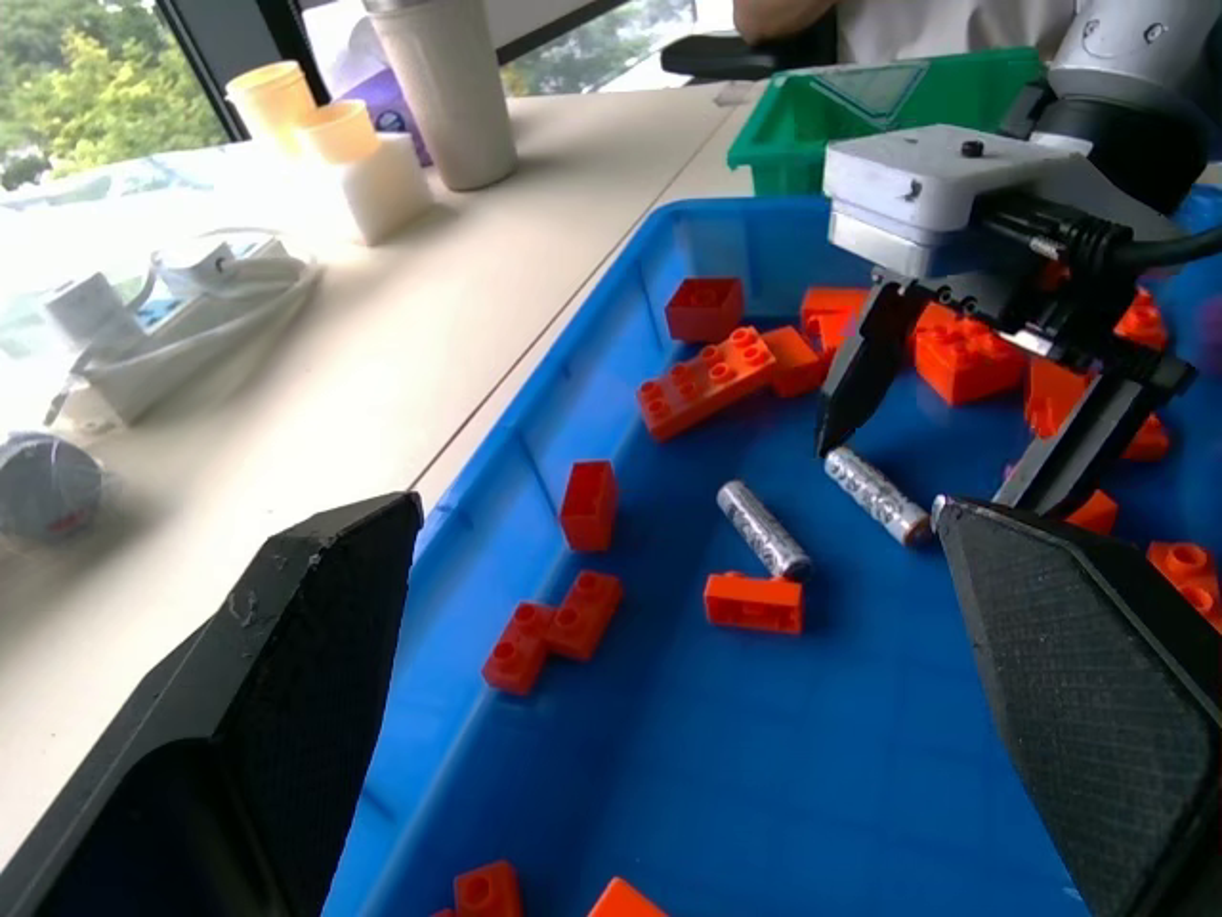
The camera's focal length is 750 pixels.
Measure the orange brick @ x=732, y=371 for me, longest side.
1. 0.036 m
2. 0.089 m
3. 0.023 m
4. 0.057 m
Answer: 4
What's the 3D distance the orange brick @ x=732, y=371 to the blue bin @ x=821, y=772?
1. 0.162 m
2. 0.079 m
Answer: 1
Which lies at the greater depth: the blue bin @ x=821, y=772 or the orange brick @ x=732, y=371?
1. the orange brick
2. the blue bin
Answer: 1
